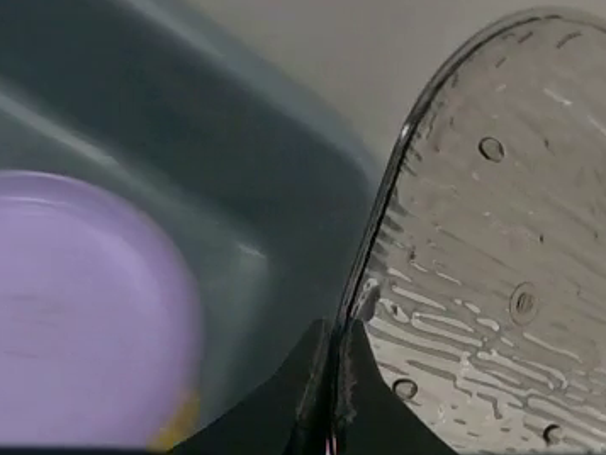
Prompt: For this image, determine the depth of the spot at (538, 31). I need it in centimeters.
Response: Roughly 17.4 cm.

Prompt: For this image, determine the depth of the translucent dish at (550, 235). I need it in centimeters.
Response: Roughly 18.3 cm.

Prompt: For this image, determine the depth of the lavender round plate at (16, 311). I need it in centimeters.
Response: Roughly 42.8 cm.

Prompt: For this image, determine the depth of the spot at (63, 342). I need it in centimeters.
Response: Roughly 43.2 cm.

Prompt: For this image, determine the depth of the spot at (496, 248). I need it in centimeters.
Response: Roughly 17.5 cm.

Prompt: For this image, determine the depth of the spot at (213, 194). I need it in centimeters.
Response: Roughly 53.8 cm.

